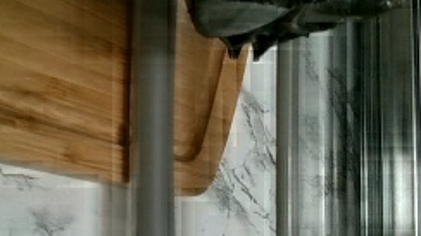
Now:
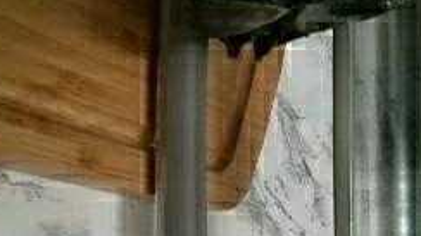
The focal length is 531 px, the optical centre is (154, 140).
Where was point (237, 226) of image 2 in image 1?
[207, 210]
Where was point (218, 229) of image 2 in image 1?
[190, 213]
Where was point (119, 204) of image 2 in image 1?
[100, 192]
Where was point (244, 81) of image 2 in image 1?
[211, 81]
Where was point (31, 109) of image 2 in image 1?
[21, 111]
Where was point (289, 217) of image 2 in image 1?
[254, 201]
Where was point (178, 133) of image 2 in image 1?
[149, 131]
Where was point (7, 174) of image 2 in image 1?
[0, 167]
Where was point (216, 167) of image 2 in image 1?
[185, 158]
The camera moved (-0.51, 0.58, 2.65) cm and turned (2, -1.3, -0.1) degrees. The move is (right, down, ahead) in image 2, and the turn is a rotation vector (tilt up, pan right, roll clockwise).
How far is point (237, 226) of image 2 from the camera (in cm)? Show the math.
In image 1: (207, 210)
Lens distortion: small
Without the rotation = (207, 210) rotated by (-2, 1.3, 0.1) degrees = (219, 229)
Disparity in x = 219 - 237 = -18 px
Pixels from centre = 219 - 154 = 65 px
Depth = (focal length * move right - pixels from centre * move ahead) / disparity = (531 * (-0.51) - 65 * 2.65) / (-18) = (-270.81 - 172.25) / (-18) = -443.06 / (-18) = 24.6 cm
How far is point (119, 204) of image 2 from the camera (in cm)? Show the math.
In image 1: (100, 192)
Lens distortion: small
Without the rotation = (100, 192) rotated by (-2, 1.3, 0.1) degrees = (112, 211)
Disparity in x = 112 - 119 = -7 px, too small to triangulate
Depth ~ 20.2 cm
